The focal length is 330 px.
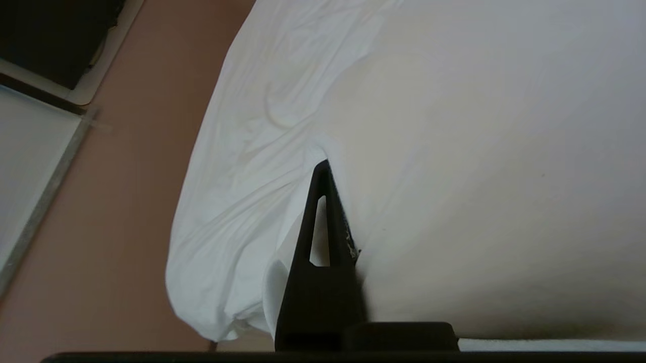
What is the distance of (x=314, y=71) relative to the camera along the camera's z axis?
2.817 feet

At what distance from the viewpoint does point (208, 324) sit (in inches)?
31.01

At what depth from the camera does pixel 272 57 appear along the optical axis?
3.637 feet

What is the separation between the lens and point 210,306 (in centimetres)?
76.1
